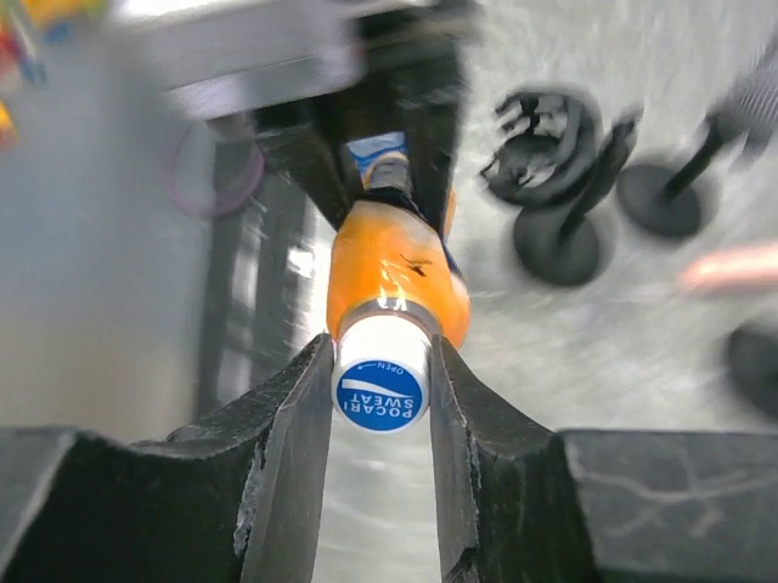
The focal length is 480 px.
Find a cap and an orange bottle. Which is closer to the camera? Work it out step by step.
Cap: pixel (382, 361), depth ≈ 13.2 cm
Orange bottle: pixel (398, 292), depth ≈ 15.6 cm
Comparison: 13.2 < 15.6
Closer: cap
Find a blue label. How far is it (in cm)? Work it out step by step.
Pixel: (379, 395)
Edges: (337, 395), (422, 395)
Apparent size = 422 − 337 = 85 px
Physical size ≈ 2.4 cm
Depth = focal length × physical size ÷ apparent size = 480 × 2.4 ÷ 85 = 13.6 cm
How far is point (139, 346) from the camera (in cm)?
48.8
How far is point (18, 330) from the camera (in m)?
0.488
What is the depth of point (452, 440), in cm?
7.3
